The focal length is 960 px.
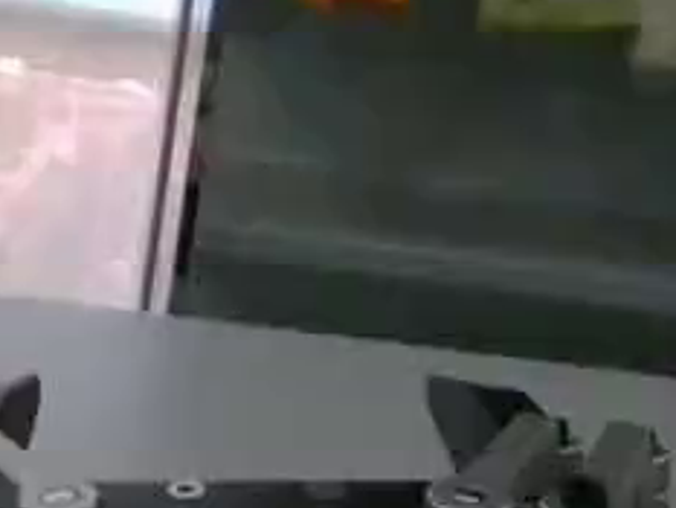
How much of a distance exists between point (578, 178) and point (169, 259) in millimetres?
819

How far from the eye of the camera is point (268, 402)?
0.516 metres

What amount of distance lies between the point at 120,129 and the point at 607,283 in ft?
2.837

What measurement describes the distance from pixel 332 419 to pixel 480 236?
86.1cm

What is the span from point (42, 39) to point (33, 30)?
0.022 m

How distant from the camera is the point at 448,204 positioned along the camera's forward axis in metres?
1.493

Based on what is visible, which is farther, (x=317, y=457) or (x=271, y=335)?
(x=271, y=335)

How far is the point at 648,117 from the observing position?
1.638 meters

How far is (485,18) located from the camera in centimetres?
114.5

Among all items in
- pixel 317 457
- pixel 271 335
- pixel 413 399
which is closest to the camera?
pixel 317 457

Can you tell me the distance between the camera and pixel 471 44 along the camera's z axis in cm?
154.2

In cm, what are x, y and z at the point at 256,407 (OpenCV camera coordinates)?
(-4.4, 7.9, 50.4)

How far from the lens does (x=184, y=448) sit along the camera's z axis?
0.444m

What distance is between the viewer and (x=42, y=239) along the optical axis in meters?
1.702

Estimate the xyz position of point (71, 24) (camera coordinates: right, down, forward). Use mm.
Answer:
(-471, -404, 1618)

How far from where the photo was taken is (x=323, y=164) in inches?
60.91

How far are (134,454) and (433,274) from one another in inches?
31.64

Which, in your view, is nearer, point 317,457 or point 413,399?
point 317,457

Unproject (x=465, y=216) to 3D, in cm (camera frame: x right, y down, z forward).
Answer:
(17.9, -5.8, 144.8)

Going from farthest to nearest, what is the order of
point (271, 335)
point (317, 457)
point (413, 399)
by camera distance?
point (271, 335), point (413, 399), point (317, 457)

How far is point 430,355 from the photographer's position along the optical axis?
644mm

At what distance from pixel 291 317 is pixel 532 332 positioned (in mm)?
397
